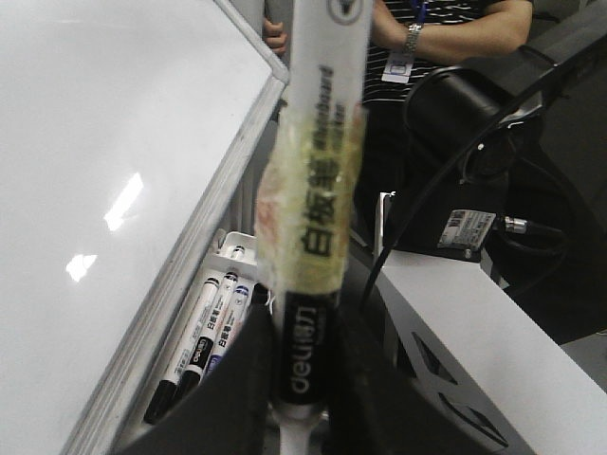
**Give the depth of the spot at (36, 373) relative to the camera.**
About 19.8 cm.

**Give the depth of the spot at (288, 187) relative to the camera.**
About 10.1 cm.

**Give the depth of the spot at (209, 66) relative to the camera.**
About 38.2 cm.

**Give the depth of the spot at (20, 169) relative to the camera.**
About 22.7 cm.

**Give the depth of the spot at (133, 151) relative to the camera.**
About 28.5 cm.

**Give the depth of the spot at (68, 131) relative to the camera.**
About 25.6 cm.

